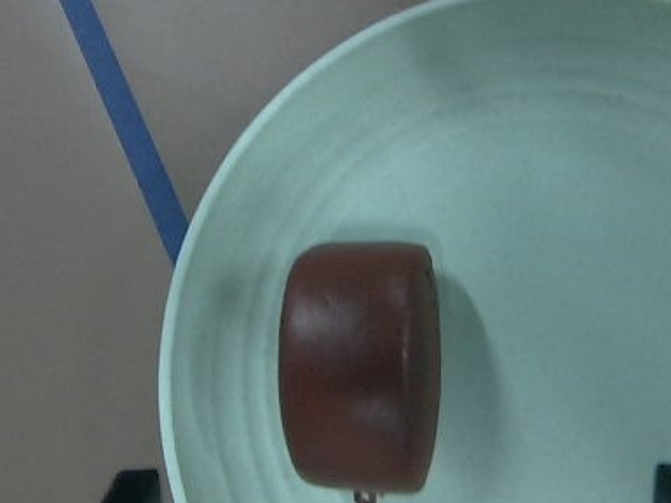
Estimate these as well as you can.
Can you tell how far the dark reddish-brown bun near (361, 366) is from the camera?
about 18.9 cm

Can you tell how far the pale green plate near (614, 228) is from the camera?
about 21.8 cm

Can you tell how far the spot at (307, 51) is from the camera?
about 24.6 cm

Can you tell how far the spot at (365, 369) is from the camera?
about 18.9 cm

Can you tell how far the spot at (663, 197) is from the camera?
about 21.6 cm

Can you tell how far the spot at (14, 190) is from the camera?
about 26.0 cm

